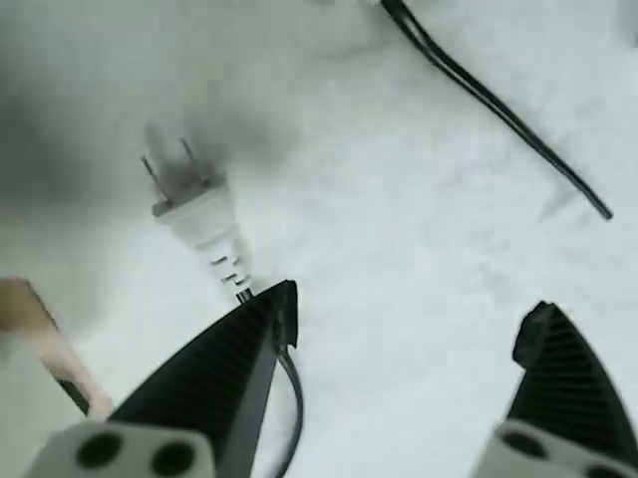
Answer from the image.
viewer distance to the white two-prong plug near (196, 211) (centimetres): 14.3
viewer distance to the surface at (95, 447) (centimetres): 7.2
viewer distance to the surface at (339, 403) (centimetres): 18.7
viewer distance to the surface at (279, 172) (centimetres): 14.6
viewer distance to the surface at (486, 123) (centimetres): 16.2
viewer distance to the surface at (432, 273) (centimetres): 17.8
